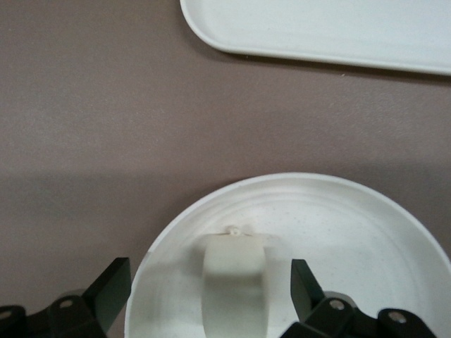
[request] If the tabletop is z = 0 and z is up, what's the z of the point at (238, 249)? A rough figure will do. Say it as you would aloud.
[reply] Sixteen millimetres
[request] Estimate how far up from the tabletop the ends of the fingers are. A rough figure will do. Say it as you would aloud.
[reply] Sixteen millimetres
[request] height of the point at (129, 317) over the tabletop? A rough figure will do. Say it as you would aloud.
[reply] Eighteen millimetres
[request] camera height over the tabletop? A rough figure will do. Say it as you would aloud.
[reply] One hundred seventy-four millimetres
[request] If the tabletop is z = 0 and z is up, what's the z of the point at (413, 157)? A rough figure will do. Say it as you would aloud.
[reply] Zero millimetres
